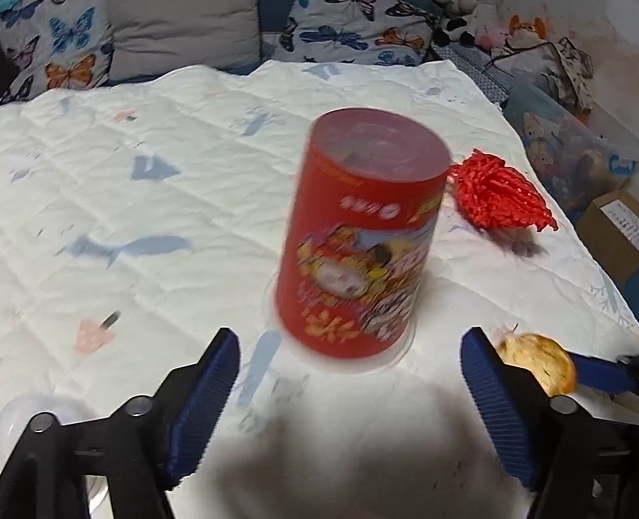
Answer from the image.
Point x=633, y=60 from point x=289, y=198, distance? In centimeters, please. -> 117.7 cm
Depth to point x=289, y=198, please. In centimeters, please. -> 27.8 cm
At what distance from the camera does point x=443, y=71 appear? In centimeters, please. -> 45.9 cm
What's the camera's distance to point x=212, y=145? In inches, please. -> 12.4 in
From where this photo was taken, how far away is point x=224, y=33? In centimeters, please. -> 113.4 cm
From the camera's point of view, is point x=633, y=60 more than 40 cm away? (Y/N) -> Y
